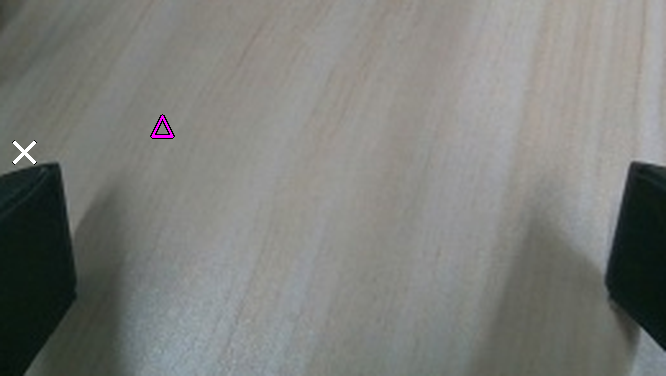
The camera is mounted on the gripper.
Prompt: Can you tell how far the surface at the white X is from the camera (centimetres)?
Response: 10.3 cm

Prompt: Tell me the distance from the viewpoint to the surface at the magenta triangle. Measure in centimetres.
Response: 10.7 cm

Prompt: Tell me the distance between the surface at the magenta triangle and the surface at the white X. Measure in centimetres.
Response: 2.7 cm

